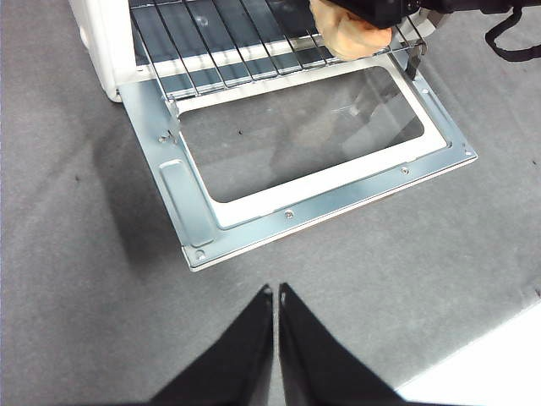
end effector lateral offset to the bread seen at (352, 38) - 5.8 centimetres to the right
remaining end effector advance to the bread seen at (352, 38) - 20.8 centimetres
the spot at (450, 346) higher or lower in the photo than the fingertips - lower
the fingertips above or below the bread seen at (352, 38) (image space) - below
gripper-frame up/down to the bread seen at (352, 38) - 8.7 centimetres up
